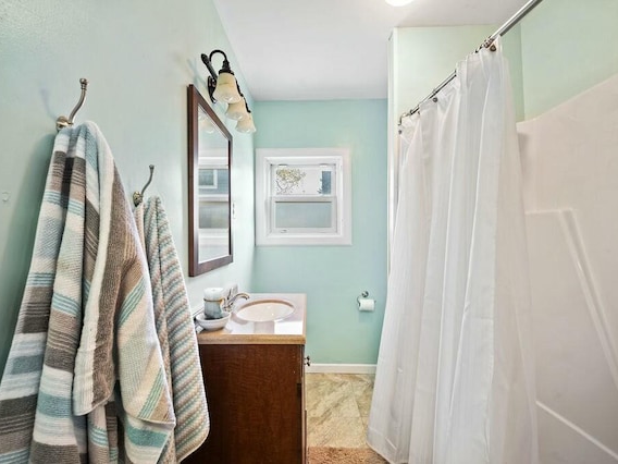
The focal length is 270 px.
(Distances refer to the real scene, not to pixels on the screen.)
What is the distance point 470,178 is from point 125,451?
1.24 m

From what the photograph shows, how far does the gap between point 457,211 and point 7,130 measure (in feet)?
3.91

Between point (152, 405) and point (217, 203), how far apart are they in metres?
1.02

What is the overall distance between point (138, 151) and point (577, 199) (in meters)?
1.50

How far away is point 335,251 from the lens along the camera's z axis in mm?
2387

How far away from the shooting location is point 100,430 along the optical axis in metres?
0.48

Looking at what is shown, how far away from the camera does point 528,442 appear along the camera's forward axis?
0.84 metres

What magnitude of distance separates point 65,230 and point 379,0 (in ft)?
5.54

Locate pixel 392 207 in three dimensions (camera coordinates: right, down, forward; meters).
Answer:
(0.53, -0.16, 1.72)

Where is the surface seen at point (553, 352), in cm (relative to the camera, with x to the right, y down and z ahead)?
(94, 46, 104)

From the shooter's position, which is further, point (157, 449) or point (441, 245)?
point (441, 245)

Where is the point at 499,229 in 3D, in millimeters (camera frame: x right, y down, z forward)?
(603, -9, 856)

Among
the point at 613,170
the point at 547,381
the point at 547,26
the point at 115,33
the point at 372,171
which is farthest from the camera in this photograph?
the point at 372,171

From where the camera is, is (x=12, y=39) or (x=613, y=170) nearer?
(x=12, y=39)

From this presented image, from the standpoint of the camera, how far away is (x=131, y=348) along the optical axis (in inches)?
20.3

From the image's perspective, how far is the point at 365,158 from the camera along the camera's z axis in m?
2.36

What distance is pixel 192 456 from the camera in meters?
0.93

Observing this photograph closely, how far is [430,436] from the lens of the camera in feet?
3.76

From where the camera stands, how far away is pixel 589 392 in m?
0.94

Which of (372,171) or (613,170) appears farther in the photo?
(372,171)

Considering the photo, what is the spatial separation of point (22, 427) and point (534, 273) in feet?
5.11

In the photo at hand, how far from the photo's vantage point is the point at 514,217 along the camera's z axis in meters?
0.86

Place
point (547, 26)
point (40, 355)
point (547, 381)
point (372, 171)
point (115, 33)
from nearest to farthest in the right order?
1. point (40, 355)
2. point (115, 33)
3. point (547, 381)
4. point (547, 26)
5. point (372, 171)
